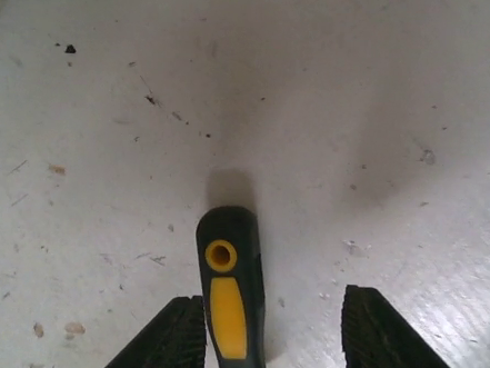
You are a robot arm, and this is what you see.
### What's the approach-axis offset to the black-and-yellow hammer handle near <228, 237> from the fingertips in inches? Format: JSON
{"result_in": 0.7}

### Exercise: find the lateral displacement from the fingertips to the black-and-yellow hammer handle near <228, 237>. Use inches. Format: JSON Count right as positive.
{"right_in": -0.4}

